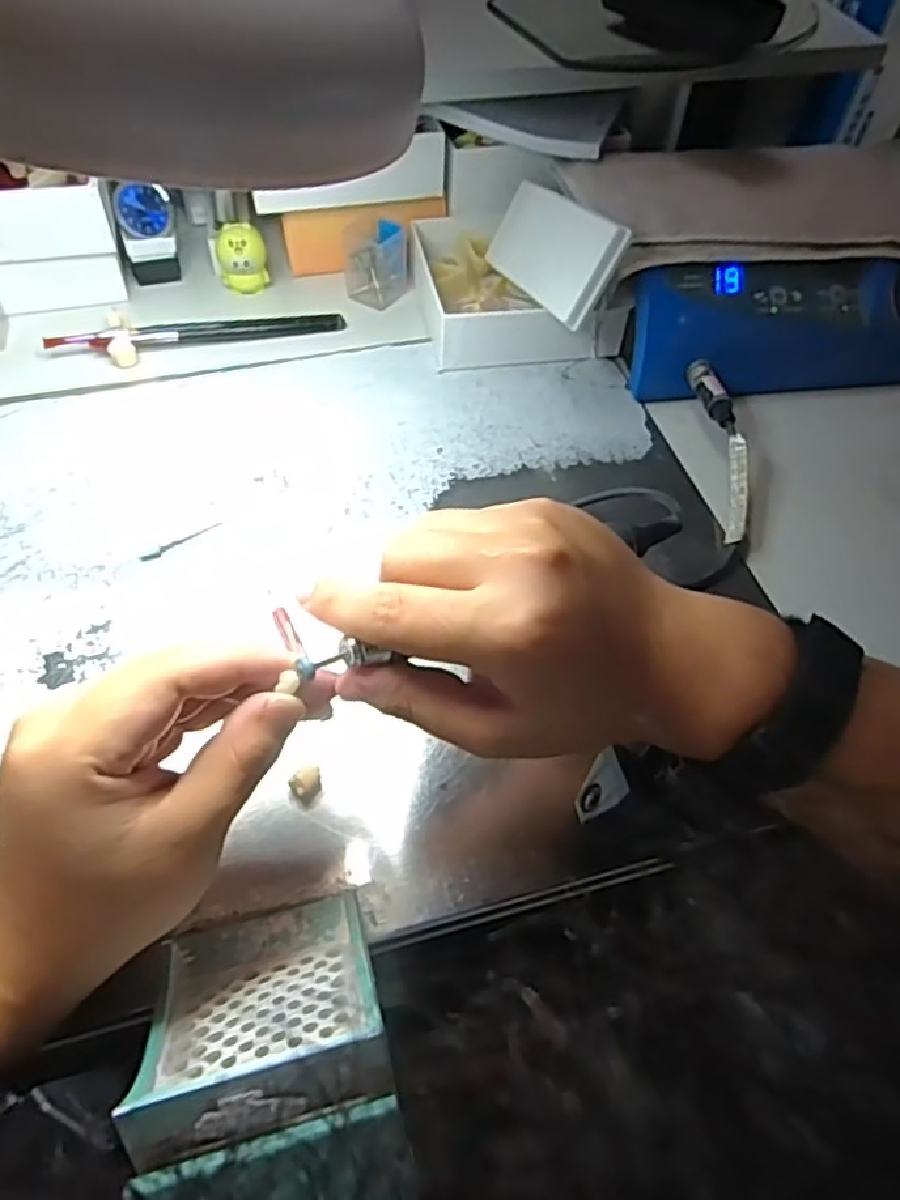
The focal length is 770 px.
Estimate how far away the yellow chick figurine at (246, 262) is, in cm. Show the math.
Edges: (242, 222), (242, 294)
Physical size ~ 5.1 cm
Size in pixels = 294 - 222 = 72 px
Distance = focal length * physical size / size in pixels = 770 * 5.1 / 72 = 54.5 cm
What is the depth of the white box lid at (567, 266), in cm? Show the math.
Edges: (497, 227), (608, 284)
Physical size ~ 7.9 cm
Size in pixels = sqrt((608 - 497)**2 + (284 - 227)**2) = 125 px
Distance = focal length * physical size / size in pixels = 770 * 7.9 / 125 = 48.7 cm
